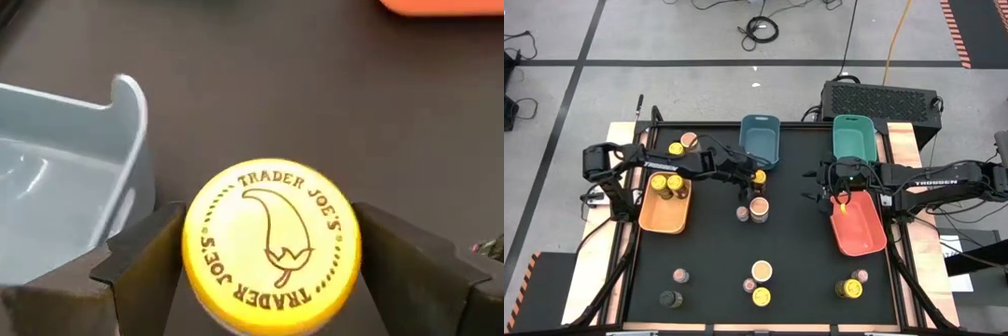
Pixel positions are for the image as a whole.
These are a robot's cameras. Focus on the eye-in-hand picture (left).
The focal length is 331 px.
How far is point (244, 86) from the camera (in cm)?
25.3
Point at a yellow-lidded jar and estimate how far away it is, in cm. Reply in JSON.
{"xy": [272, 247], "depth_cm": 8.4}
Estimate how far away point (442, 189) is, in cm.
21.0
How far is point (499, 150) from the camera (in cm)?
22.4
